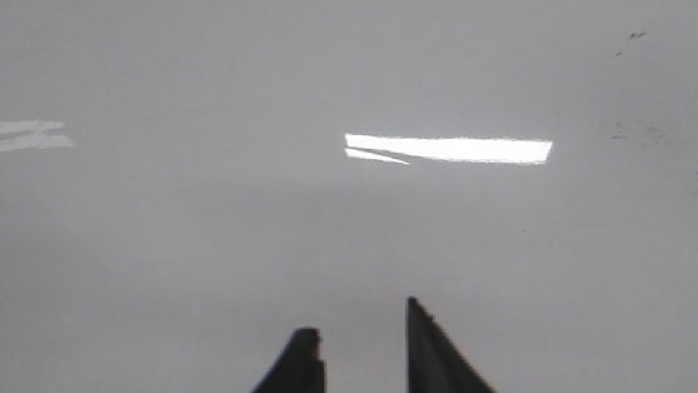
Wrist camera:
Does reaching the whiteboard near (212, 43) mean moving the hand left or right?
Left
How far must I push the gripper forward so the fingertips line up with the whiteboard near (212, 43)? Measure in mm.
283 mm
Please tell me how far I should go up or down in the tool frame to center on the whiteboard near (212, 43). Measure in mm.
31 mm up
